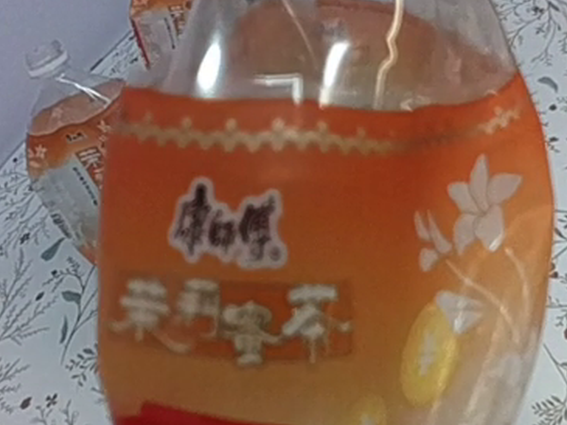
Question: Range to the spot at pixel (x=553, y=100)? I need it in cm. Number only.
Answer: 43.1

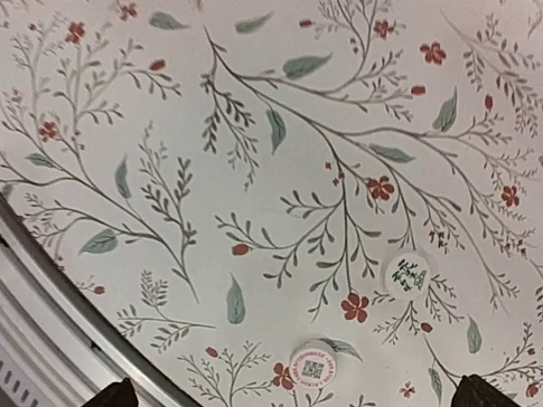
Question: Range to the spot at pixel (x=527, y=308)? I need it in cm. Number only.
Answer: 20.8

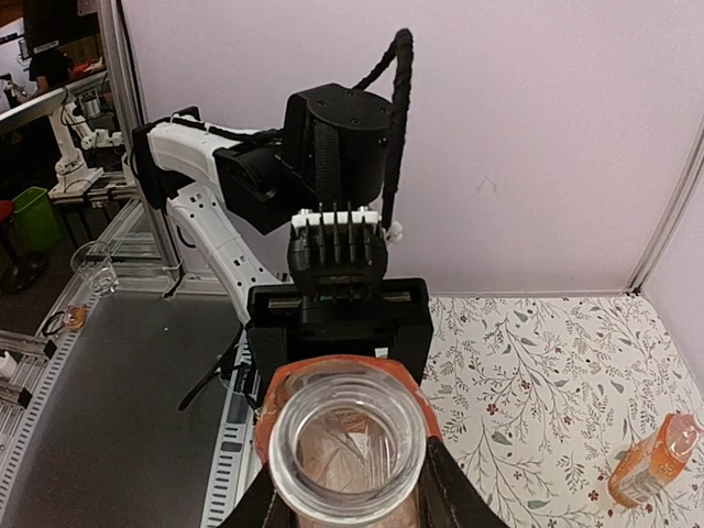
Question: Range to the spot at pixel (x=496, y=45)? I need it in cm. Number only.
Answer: 44.2

